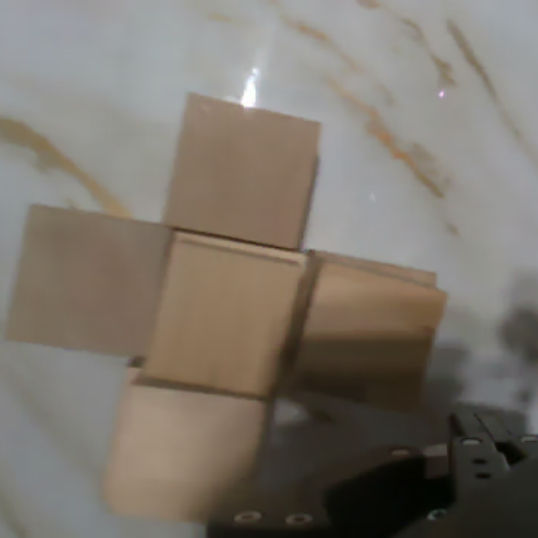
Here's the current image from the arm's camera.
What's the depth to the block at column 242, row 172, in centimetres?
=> 29.1 cm from the camera.
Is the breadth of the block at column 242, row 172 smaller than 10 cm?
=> Yes.
